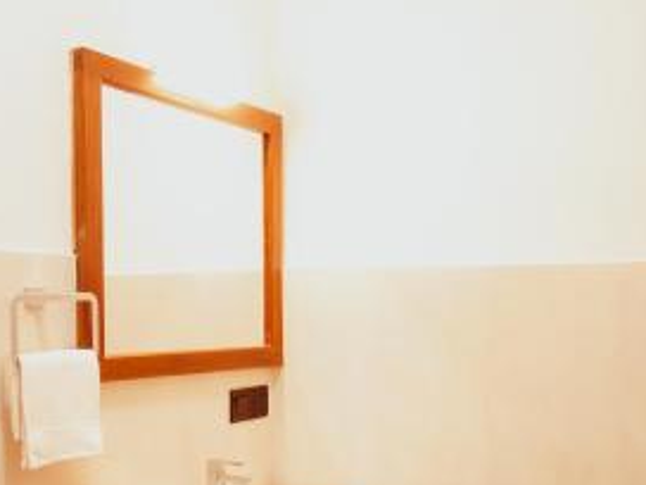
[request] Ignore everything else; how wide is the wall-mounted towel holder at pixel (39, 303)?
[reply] 0.17 m
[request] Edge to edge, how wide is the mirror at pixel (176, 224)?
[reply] 0.49 m
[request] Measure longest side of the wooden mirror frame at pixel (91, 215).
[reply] 0.71 m
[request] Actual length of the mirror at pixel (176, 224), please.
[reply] 0.74 m
